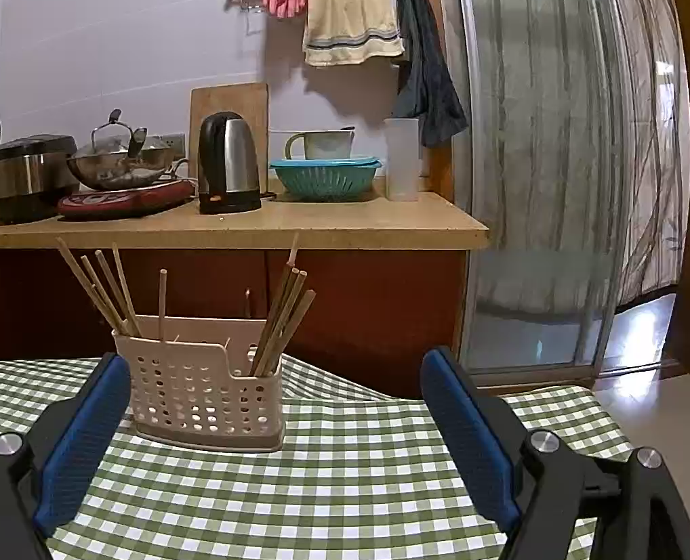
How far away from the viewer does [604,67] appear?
48.84 inches

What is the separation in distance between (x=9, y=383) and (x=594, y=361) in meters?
1.98

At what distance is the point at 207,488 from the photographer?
386 mm

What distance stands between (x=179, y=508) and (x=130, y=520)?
0.05 meters

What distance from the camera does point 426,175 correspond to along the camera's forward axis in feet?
4.08

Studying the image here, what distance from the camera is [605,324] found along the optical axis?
1518 mm

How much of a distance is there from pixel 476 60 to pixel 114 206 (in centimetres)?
120.9

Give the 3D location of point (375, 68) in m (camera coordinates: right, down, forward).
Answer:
(0.115, -0.648, 1.168)

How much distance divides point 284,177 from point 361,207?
9.06 inches

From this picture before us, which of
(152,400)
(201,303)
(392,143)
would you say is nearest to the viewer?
(152,400)

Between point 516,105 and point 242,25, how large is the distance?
3.479 feet

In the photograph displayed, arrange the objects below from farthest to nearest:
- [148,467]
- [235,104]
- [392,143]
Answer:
1. [235,104]
2. [392,143]
3. [148,467]

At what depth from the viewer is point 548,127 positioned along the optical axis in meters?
1.45

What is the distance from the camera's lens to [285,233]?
2.427 feet

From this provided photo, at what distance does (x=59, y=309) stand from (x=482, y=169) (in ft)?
4.41

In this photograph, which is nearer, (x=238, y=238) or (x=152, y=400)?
(x=152, y=400)

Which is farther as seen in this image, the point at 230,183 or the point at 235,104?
the point at 235,104

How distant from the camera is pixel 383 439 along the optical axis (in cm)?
48.0

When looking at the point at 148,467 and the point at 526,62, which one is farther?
the point at 526,62

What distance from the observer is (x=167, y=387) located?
1.376ft

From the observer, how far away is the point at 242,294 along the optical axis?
79.5cm

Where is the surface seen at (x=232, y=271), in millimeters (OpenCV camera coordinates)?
(-215, -15, 781)

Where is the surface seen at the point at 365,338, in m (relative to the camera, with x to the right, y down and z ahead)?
(0.042, 0.115, 0.817)
